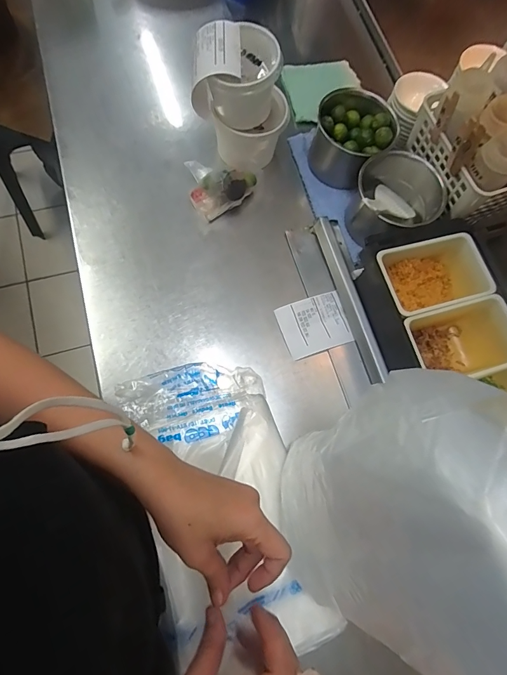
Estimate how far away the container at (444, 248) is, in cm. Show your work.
Edge pixels: (387, 286), (483, 259)
True size: about 13.3 cm
Size in pixels = sqrt((483 - 387)^2 + (286 - 259)^2) = 100 px
Focal length: about 370 px
Distance from the camera = focal length * true size / size in pixels = 370 * 13.3 / 100 = 49.2 cm
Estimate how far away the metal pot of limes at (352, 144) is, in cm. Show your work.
Edge pixels: (353, 88), (353, 189)
True size: about 15.4 cm
Size in pixels = 189 - 88 = 101 px
Distance from the camera = focal length * true size / size in pixels = 370 * 15.4 / 101 = 56.4 cm
